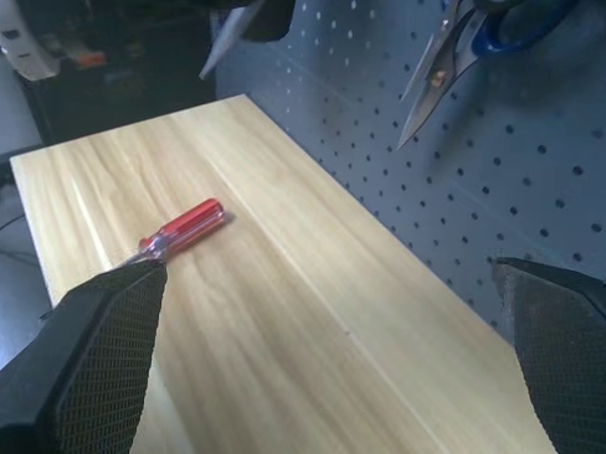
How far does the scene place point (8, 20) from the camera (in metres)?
0.156

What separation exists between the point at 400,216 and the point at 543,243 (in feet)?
0.462

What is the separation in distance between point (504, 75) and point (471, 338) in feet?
0.626

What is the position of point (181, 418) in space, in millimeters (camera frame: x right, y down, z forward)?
(-79, 126, 317)

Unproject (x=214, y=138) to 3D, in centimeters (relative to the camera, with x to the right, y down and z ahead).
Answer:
(-10.4, -10.4, 56.9)

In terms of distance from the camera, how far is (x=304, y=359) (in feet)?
1.160

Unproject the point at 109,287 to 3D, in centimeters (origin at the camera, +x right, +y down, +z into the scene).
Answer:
(-3.2, 1.0, 8.0)

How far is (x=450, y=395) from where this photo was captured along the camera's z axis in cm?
33.8

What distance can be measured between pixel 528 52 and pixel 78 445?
292mm

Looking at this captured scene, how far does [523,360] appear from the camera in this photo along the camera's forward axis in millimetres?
96

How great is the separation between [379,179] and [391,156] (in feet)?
0.110

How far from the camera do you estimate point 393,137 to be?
40.9 centimetres

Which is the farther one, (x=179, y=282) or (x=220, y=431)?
(x=179, y=282)

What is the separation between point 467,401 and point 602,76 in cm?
21.6

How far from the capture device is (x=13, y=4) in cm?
15.3

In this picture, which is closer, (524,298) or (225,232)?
(524,298)

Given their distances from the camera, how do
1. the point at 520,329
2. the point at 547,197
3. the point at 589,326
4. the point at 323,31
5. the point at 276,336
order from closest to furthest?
the point at 589,326 < the point at 520,329 < the point at 547,197 < the point at 276,336 < the point at 323,31

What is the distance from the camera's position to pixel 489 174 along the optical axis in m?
0.329

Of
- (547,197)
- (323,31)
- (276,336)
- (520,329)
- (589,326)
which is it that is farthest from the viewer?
(323,31)

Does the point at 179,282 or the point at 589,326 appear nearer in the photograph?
the point at 589,326

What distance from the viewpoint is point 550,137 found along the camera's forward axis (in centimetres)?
28.2

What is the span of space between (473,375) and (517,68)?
0.676ft

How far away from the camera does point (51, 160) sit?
52.3 cm
